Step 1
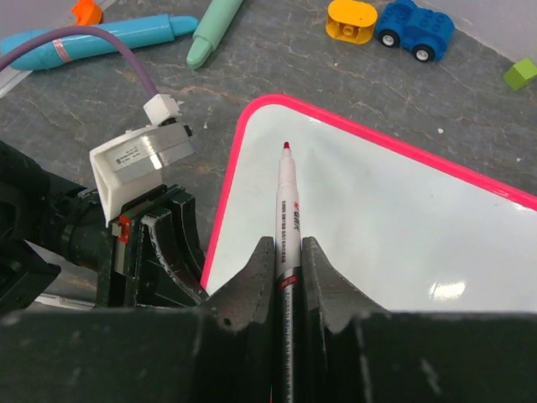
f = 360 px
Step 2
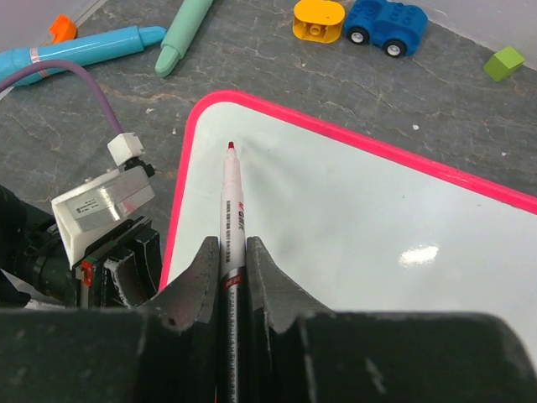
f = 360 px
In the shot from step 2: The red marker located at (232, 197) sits 146 millimetres from the camera.
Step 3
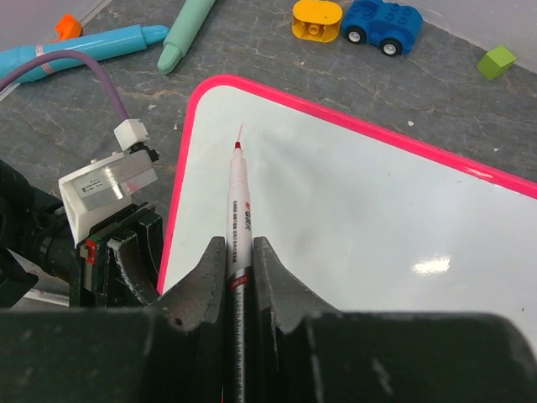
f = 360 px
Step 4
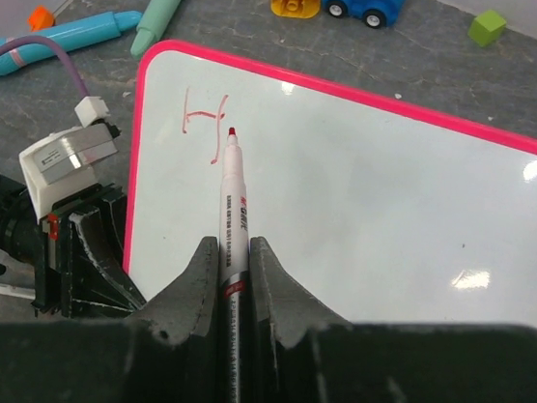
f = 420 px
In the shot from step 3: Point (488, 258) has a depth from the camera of 185 millimetres.
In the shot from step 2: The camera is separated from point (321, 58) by 474 millimetres.
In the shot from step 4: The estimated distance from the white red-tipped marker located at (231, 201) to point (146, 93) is 142 millimetres.
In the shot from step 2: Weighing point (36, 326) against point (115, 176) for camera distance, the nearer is point (36, 326).
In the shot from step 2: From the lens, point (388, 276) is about 195 millimetres away.
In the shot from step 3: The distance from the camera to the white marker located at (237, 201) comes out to 144 millimetres.
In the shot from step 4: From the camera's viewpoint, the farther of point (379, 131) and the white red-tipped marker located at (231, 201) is point (379, 131).
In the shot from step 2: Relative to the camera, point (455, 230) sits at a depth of 175 millimetres.
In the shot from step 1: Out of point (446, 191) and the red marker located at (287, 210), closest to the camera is the red marker located at (287, 210).
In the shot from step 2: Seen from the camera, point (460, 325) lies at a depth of 36 millimetres.
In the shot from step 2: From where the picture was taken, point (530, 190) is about 412 millimetres away.
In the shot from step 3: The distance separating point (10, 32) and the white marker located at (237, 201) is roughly 572 millimetres.
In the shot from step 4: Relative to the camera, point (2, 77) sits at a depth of 538 millimetres.
